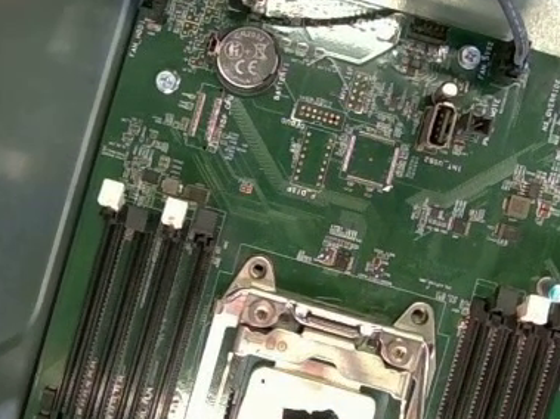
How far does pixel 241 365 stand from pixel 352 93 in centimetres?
9.7

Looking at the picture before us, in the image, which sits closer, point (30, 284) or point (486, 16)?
point (30, 284)

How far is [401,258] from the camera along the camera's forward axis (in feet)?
0.642

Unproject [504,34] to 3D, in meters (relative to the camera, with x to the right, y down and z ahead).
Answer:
(0.080, -0.063, 0.206)

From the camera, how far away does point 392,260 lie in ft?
0.642

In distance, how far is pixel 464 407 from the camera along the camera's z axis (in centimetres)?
19.4

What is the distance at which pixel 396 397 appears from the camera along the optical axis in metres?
0.189

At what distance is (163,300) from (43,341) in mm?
45

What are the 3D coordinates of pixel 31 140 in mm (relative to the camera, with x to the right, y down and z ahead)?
(-65, -18, 153)

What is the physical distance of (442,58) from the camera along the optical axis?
193mm

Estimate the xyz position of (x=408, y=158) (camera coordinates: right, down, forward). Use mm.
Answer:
(43, -17, 195)

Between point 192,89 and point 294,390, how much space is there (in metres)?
0.104

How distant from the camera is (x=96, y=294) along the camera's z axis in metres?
0.194

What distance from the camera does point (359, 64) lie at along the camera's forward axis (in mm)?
194

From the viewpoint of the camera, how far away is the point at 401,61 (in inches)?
7.62

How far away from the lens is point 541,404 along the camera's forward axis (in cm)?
19.2

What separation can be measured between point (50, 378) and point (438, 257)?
136 mm

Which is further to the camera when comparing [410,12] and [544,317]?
[410,12]

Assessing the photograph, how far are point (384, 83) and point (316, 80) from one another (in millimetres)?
23

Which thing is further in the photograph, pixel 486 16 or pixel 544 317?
pixel 486 16

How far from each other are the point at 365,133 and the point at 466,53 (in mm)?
43
